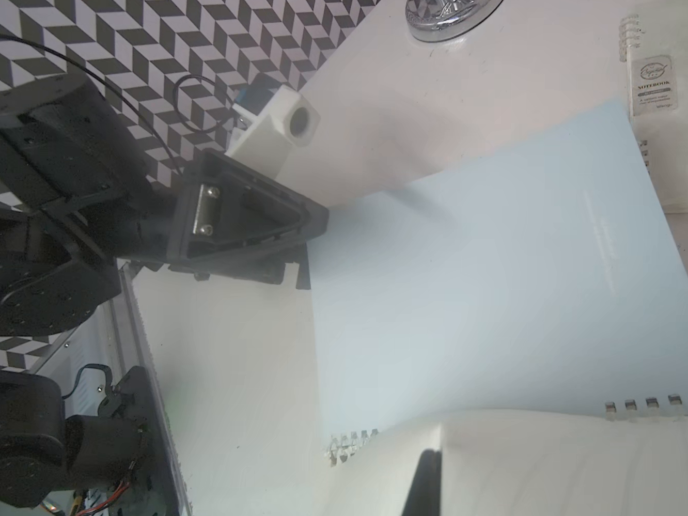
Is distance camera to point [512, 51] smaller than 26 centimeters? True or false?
false
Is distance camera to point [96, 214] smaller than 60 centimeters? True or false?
true
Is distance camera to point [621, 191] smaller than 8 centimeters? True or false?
false
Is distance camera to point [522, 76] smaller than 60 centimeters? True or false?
true
